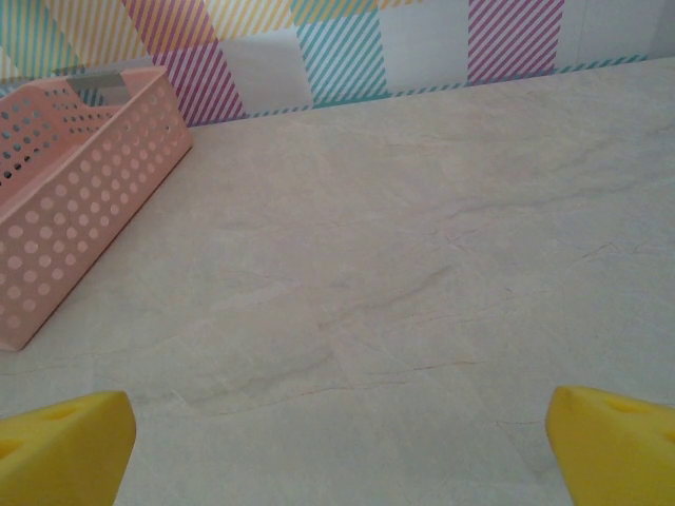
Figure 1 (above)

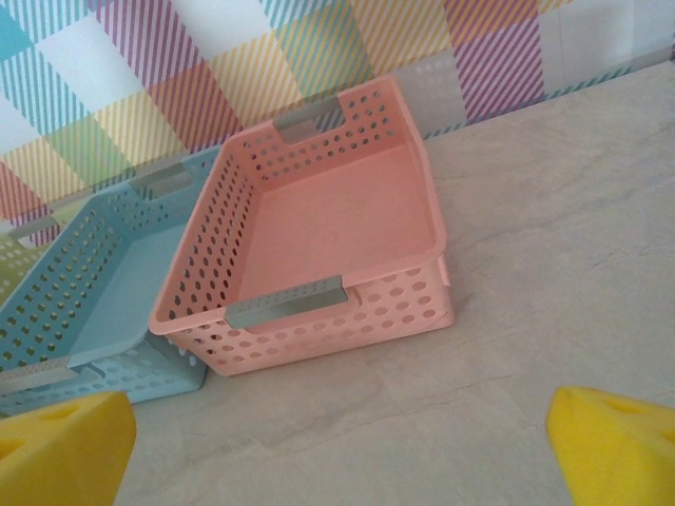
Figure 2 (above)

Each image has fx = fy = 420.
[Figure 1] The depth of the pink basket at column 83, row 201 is 0.330 m.
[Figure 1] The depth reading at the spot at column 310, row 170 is 0.380 m.
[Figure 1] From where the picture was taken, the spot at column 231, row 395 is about 0.243 m away.
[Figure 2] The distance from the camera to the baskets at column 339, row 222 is 0.427 m.
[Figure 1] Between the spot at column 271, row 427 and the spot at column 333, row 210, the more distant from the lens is the spot at column 333, row 210.
